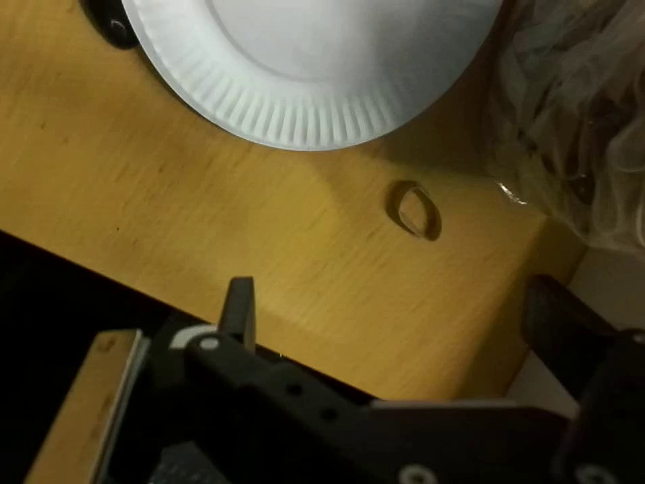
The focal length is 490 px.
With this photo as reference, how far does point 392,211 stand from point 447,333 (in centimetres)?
14.3

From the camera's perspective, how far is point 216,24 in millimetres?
299

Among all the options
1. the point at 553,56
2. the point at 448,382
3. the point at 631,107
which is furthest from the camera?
the point at 448,382

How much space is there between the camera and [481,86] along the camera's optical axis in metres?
0.344

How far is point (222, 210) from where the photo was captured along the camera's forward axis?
0.368m

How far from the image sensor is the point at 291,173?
0.359 metres

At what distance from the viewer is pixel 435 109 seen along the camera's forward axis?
0.347m

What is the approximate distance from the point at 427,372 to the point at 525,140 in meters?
0.269

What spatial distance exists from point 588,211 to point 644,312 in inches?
6.44

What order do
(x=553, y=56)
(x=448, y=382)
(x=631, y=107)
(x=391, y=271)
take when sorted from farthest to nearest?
(x=448, y=382) > (x=391, y=271) > (x=553, y=56) > (x=631, y=107)

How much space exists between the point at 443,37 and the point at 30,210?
309mm

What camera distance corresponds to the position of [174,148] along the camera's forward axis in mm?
340

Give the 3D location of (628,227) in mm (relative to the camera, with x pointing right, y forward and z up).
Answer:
(137, 228, 6)

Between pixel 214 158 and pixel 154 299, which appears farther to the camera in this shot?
pixel 154 299

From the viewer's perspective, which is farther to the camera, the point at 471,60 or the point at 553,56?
the point at 471,60

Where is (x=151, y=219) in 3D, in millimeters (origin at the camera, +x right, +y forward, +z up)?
(-128, 364, 17)

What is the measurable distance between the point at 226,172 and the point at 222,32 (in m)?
0.094

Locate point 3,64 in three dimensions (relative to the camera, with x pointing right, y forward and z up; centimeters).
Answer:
(-19.9, 29.9, 11.1)

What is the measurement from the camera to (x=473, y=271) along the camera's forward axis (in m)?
0.424

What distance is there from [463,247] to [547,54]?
0.179 metres

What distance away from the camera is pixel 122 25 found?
290 millimetres

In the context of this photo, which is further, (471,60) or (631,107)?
(471,60)

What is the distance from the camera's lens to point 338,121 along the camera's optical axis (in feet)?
1.095
